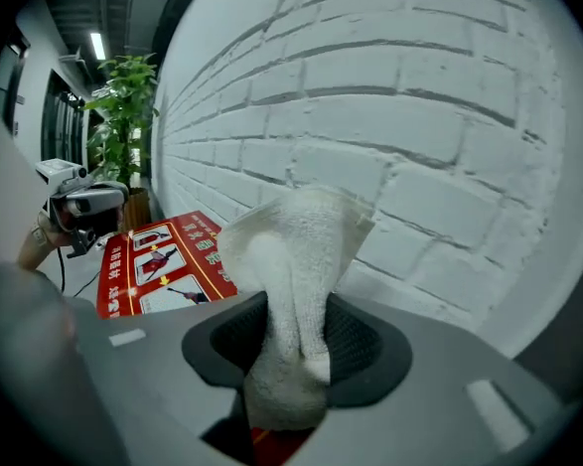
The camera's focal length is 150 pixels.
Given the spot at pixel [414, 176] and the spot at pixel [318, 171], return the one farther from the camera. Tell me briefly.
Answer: That would be the spot at pixel [318, 171].
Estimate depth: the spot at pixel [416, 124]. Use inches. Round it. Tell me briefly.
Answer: 3 inches, roughly.
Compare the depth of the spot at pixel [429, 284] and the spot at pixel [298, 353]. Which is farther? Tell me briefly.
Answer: The spot at pixel [429, 284] is the more distant one.
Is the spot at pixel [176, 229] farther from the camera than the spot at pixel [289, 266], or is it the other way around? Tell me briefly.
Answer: The spot at pixel [176, 229] lies farther out.
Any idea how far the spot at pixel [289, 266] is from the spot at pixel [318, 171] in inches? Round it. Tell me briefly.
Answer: approx 5 inches
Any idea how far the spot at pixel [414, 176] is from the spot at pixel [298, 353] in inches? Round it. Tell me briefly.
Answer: ~6 inches
